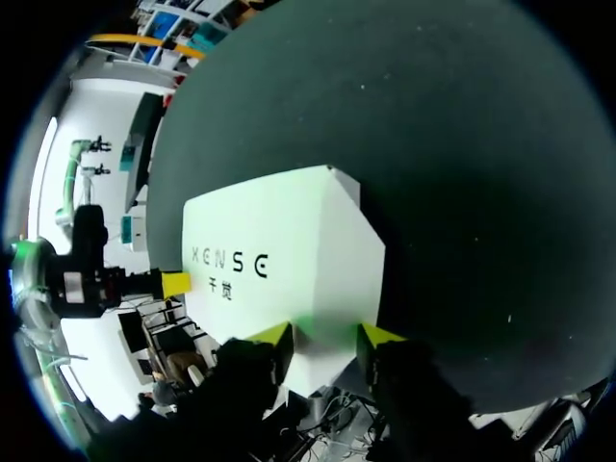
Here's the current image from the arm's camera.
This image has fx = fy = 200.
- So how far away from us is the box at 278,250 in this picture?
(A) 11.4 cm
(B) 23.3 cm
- (A) 11.4 cm
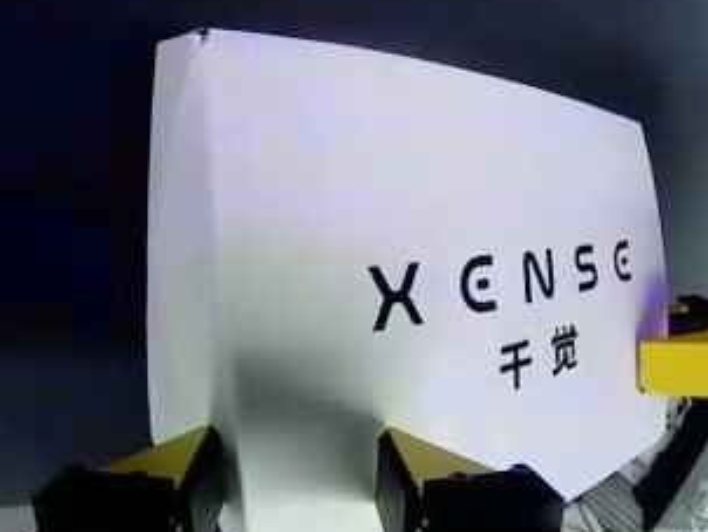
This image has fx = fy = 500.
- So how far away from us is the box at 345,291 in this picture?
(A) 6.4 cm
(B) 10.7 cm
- (B) 10.7 cm
